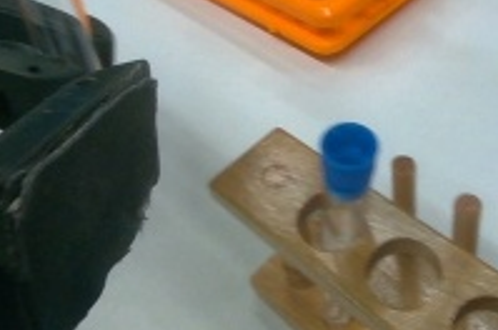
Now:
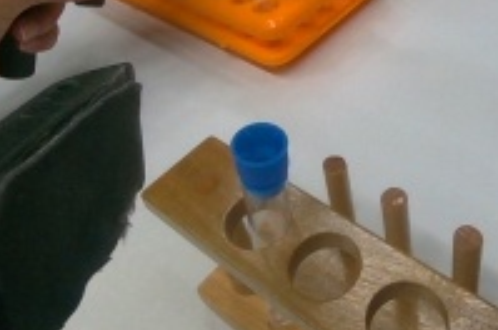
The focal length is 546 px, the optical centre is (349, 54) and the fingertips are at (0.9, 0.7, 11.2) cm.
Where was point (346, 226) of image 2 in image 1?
[427, 234]
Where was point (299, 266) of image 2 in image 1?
[372, 268]
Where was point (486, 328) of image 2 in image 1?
out of view
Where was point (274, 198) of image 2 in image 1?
[354, 201]
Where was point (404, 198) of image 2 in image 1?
[477, 206]
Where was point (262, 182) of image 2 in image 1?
[349, 185]
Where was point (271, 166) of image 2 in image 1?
[361, 170]
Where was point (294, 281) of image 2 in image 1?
[368, 284]
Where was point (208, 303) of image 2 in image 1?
[260, 294]
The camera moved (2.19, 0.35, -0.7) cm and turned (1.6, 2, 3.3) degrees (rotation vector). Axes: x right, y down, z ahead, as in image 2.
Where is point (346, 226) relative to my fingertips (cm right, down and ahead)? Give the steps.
Match in image 1: (427, 234)
Lens distortion: small
Without the rotation = (427, 234) rotated by (-1.6, -2, -3.3) degrees = (419, 246)
Disparity in x = 419 - 346 = 73 px
Pixels from centre = 419 - 349 = 70 px
Depth = (focal length * move right - pixels from centre * move ahead) / disparity = (546 * 2.19 - 70 * (-0.7)) / 73 = (1195.74 - (-49)) / 73 = 1244.74 / 73 = 17.1 cm
Right of the camera = (x - centre x) * depth / focal length = (346 - 349) * 17.1 / 546 = -0.1 cm
Down from the camera = (y - centre y) * depth / focal length = (226 - 54) * 17.1 / 546 = 5.4 cm
From the fingertips = (right, down, depth) - fingertips = (-0.1, 5.4, 17.1) - (0.9, 0.7, 11.2) = (-1.0, 4.7, 5.9) cm
Would closing now pinch that exact spot? no
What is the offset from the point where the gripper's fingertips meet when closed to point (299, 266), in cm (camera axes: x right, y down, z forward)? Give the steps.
Match in image 1: (372, 268)
Lens distortion: small
Without the rotation = (372, 268) rotated by (-1.6, -2, -3.3) degrees = (366, 284)
Disparity in x = 366 - 299 = 67 px
Pixels from centre = 366 - 349 = 17 px
Depth = (focal length * move right - pixels from centre * move ahead) / disparity = (546 * 2.19 - 17 * (-0.7)) / 67 = (1195.74 - (-11.9)) / 67 = 1207.64 / 67 = 18.0 cm
Right of the camera = (x - centre x) * depth / focal length = (299 - 349) * 18.0 / 546 = -1.6 cm
Down from the camera = (y - centre y) * depth / focal length = (266 - 54) * 18.0 / 546 = 7.0 cm
From the fingertips = (right, down, depth) - fingertips = (-1.6, 7.0, 18.0) - (0.9, 0.7, 11.2) = (-2.5, 6.3, 6.8) cm
Would closing now pinch that exact spot? no
